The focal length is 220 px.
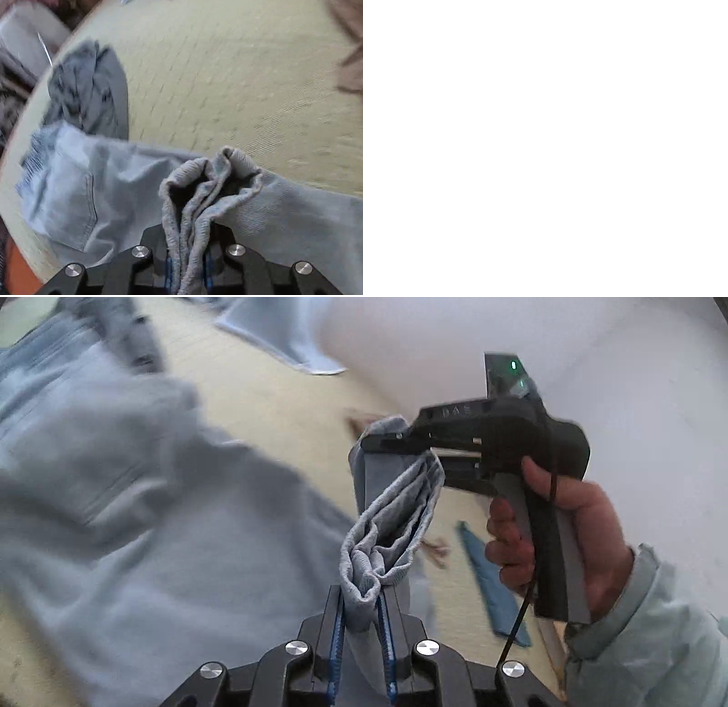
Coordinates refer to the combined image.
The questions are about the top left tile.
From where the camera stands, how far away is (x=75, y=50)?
1.929ft

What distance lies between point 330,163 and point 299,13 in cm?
32.3

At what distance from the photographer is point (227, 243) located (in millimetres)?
82

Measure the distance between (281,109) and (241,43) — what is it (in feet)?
0.552

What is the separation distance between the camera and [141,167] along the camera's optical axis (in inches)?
11.26

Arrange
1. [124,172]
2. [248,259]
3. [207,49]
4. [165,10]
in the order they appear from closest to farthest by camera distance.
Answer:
[248,259] → [124,172] → [207,49] → [165,10]

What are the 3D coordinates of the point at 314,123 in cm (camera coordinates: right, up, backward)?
(18.0, 3.4, -25.8)

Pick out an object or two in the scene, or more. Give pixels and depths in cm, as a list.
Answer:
- woven mat (244, 65): 34.6 cm
- jeans (83, 190): 28.9 cm

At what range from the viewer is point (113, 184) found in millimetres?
284

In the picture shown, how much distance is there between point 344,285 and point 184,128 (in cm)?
30.6

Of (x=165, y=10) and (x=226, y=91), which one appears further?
(x=165, y=10)

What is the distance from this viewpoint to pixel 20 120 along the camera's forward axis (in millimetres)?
727

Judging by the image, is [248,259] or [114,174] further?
[114,174]

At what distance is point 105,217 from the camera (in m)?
0.288

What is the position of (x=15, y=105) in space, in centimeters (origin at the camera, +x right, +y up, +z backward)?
(-124.5, 31.9, -128.1)

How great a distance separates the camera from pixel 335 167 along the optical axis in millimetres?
225

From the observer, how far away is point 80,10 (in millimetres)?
1154

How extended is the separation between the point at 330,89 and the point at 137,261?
1.088 ft
